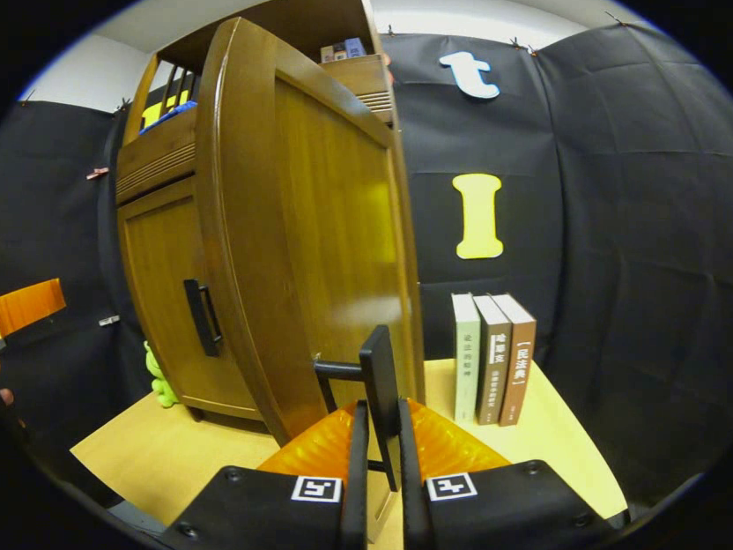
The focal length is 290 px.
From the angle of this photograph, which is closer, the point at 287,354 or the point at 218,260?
the point at 218,260

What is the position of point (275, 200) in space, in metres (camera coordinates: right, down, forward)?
(-0.042, -0.039, 0.122)

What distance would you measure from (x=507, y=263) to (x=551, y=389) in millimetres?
500

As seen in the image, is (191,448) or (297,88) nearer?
(297,88)

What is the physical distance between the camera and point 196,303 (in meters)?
0.38

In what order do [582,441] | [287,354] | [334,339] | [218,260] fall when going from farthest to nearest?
[582,441], [334,339], [287,354], [218,260]

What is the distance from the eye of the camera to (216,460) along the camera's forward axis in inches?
15.57

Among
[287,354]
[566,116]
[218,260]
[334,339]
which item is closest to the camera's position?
[218,260]

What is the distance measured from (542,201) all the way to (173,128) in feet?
3.47

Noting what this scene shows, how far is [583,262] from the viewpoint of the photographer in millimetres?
755

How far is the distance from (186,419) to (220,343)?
391mm

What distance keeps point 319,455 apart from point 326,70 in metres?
0.47

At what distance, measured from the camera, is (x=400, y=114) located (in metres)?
0.78

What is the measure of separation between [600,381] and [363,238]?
1.04 meters

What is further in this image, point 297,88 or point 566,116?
point 566,116

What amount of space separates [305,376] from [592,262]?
38.79 inches

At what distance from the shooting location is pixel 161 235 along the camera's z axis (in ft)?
1.29

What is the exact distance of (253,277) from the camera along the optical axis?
0.11 metres

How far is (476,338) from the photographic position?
471 mm

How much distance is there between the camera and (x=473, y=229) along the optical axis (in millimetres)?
857

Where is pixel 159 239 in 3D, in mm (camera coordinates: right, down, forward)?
(-365, -71, 396)

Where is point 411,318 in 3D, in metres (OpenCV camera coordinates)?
(0.064, 0.070, 0.388)

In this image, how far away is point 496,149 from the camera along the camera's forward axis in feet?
2.57
